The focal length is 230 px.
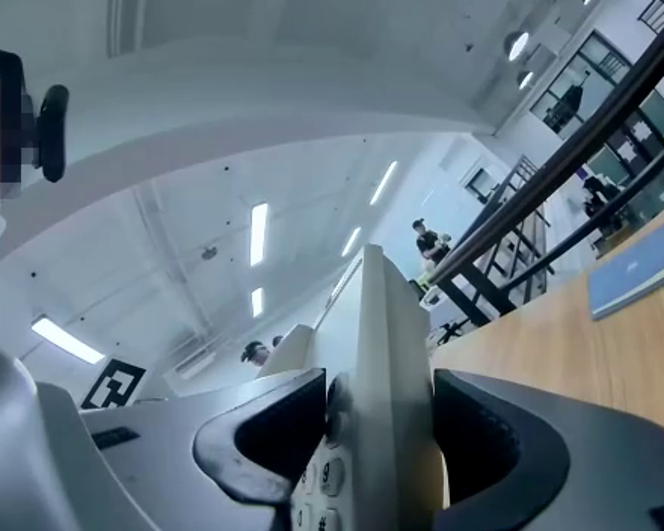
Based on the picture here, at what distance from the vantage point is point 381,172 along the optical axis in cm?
482.4

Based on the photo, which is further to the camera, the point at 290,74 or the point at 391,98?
the point at 391,98

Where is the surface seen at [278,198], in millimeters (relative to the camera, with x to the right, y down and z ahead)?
(-910, -1100, 3758)

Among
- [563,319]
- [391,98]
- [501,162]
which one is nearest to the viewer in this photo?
[563,319]

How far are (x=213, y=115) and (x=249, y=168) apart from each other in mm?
2256

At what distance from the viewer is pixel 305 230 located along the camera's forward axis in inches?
188.71

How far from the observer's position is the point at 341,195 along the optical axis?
184.76 inches

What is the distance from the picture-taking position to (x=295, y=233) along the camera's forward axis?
4635 mm

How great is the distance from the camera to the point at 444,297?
4.956 ft

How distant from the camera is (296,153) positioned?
3314mm

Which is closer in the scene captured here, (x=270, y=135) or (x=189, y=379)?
(x=270, y=135)

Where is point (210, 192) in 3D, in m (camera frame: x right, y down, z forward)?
(-1.641, -0.942, 2.902)

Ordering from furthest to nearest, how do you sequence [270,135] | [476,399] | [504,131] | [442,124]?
1. [504,131]
2. [442,124]
3. [270,135]
4. [476,399]

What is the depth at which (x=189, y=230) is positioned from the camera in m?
3.036

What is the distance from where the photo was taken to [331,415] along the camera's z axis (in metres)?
0.094

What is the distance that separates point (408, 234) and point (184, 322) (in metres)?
5.139

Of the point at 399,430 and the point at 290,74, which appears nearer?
the point at 399,430

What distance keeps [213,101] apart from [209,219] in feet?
8.138

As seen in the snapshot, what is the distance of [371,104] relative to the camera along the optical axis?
1650mm

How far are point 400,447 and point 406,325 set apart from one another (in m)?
0.052

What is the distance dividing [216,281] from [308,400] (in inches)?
178.47

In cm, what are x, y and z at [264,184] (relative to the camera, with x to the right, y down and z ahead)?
(-104.8, -120.7, 339.8)

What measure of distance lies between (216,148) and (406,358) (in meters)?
1.312
